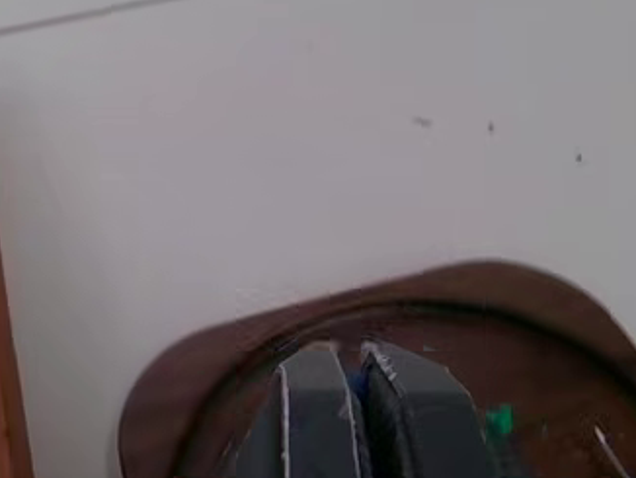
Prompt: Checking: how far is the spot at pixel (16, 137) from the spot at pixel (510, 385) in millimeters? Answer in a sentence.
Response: The distance from the spot at pixel (16, 137) to the spot at pixel (510, 385) is 140 mm.

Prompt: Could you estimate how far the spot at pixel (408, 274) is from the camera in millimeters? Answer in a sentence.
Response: The estimated depth of the spot at pixel (408, 274) from the camera is 174 mm.

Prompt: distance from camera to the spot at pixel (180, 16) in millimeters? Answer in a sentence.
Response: From the viewpoint of this photo, the spot at pixel (180, 16) is 245 mm away.

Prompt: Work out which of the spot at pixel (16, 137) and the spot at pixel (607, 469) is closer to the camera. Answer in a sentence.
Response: Of the spot at pixel (607, 469) and the spot at pixel (16, 137), the one nearer the lens is the spot at pixel (607, 469).

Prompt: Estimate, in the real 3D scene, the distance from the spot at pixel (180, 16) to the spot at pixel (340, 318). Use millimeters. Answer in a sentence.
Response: Going straight from the spot at pixel (180, 16) to the spot at pixel (340, 318) covers 132 mm.

